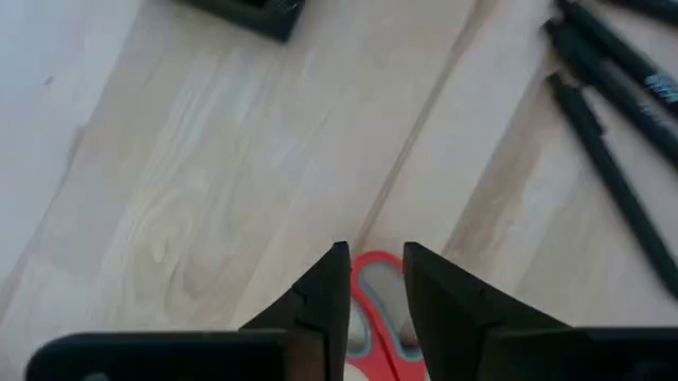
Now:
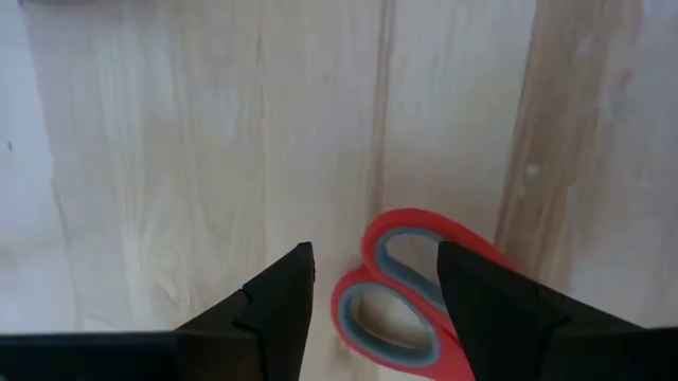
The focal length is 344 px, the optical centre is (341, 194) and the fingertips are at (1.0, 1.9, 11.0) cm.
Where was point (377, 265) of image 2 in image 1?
[358, 286]
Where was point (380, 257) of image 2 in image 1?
[361, 281]
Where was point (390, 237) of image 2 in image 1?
[368, 268]
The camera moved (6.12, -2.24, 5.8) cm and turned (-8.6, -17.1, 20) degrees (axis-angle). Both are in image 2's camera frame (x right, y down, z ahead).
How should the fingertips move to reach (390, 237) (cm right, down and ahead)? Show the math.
Match in image 1: (368, 268)
Lens distortion: small
With the camera's turn undone = (368, 268) rotated by (8.6, 17.1, -20) degrees = (490, 187)
Disparity in x = 490 − 390 = 100 px
Pixels from centre = 490 − 341 = 149 px
Depth = (focal length × move right − pixels from centre × move ahead) / disparity = (344 × 6.12 − 149 × 5.8) / 100 = (2105.28 − 864.2) / 100 = 1241.08 / 100 = 12.4 cm
Right of the camera = (x − centre x) × depth / focal length = (390 − 341) × 12.4 / 344 = 1.8 cm
Down from the camera = (y − centre y) × depth / focal length = (237 − 194) × 12.4 / 344 = 1.6 cm
From the fingertips = (right, down, depth) − fingertips = (1.8, 1.6, 12.4) − (1.0, 1.9, 11.0) = (0.8, -0.3, 1.4) cm
Between the fingers? no
